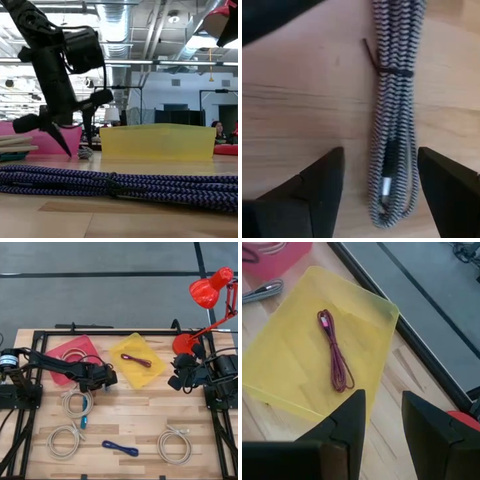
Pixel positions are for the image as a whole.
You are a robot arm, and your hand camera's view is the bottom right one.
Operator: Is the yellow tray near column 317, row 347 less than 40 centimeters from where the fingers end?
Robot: Yes.
